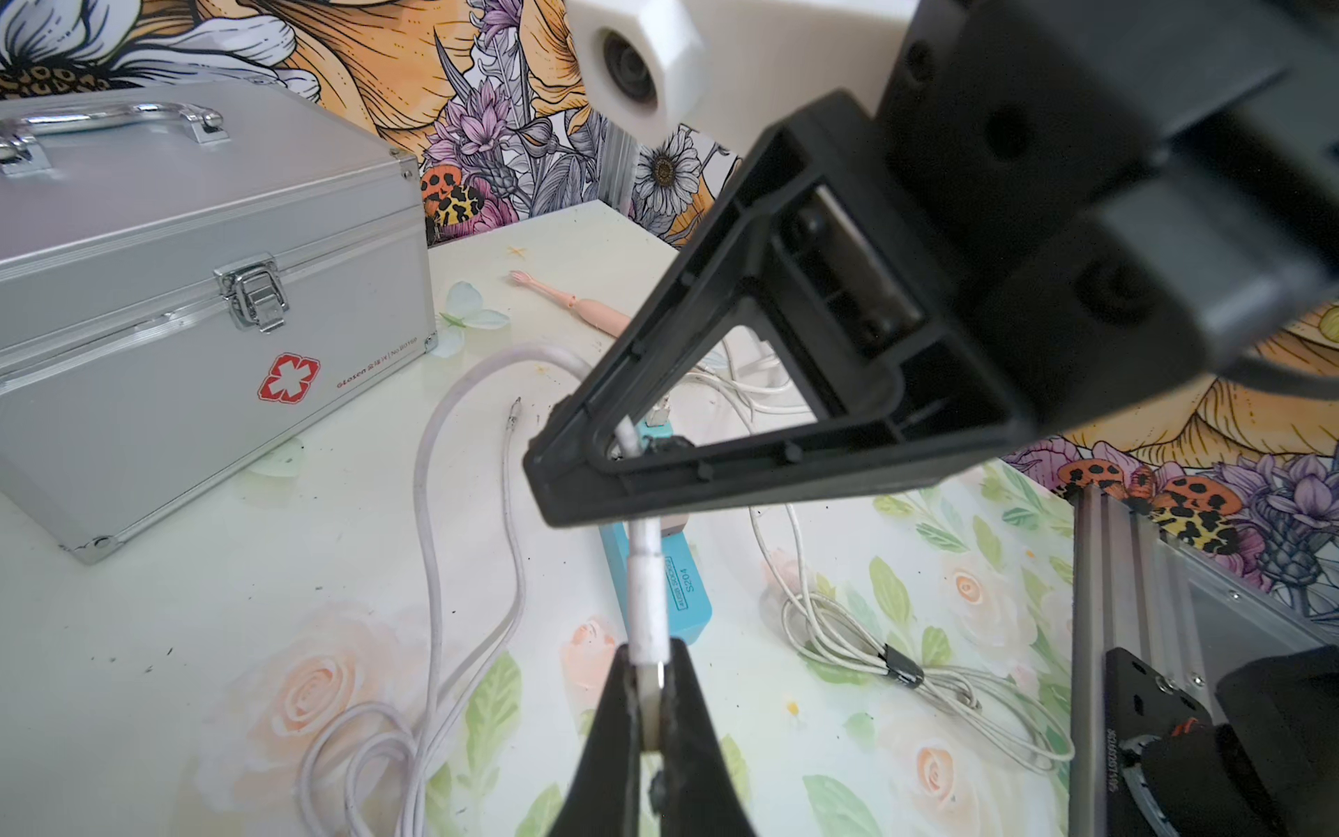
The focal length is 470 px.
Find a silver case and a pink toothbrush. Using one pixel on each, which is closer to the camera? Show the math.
Silver case: at (180, 291), depth: about 24.2 cm
Pink toothbrush: at (572, 301), depth: about 51.8 cm
Depths: 24.2 < 51.8
Closer: silver case
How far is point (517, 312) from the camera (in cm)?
50.4
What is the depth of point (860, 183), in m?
0.082
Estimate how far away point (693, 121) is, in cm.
13.6
